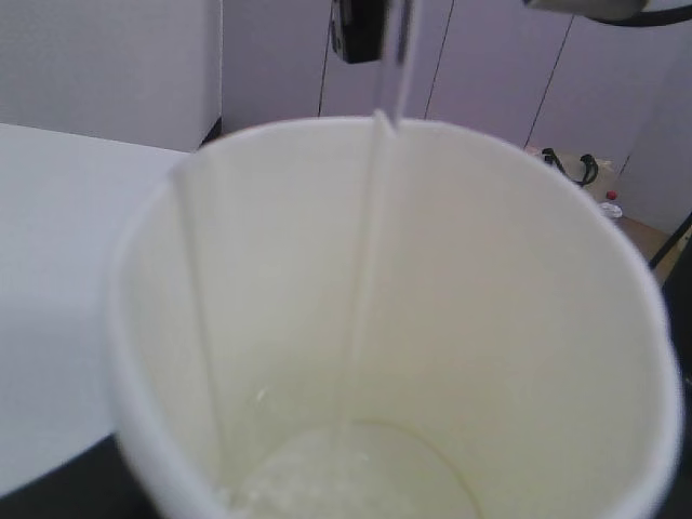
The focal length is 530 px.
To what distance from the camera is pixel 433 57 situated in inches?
67.74

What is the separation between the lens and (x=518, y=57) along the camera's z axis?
1.762 meters

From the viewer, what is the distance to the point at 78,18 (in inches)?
31.49

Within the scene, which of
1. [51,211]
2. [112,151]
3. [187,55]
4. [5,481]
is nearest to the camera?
[5,481]

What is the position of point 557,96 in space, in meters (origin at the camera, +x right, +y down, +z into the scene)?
(0.732, -0.503, 1.857)

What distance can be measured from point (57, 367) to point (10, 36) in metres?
0.583

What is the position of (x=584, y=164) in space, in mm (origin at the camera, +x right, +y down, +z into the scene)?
(895, -289, 2013)

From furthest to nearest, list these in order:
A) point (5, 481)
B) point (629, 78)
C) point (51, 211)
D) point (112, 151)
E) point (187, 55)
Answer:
1. point (629, 78)
2. point (187, 55)
3. point (112, 151)
4. point (51, 211)
5. point (5, 481)

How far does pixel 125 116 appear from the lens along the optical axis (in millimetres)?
1026

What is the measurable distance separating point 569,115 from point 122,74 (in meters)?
1.522

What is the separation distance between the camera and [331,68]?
1.691 metres

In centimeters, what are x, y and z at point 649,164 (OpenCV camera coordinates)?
(111.2, -28.2, 196.9)

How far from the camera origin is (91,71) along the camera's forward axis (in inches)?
34.05

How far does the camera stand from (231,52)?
1616 mm

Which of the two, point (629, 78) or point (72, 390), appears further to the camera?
point (629, 78)

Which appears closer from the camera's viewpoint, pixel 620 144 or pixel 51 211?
pixel 51 211

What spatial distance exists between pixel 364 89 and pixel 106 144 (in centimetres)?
139.5

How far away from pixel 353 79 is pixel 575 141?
86.7 cm

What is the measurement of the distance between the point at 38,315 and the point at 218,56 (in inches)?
55.23

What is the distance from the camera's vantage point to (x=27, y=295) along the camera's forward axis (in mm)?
292

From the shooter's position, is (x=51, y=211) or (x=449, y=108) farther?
(x=449, y=108)

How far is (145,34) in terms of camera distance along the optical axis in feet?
3.393

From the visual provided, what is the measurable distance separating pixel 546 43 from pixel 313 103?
2.572 ft
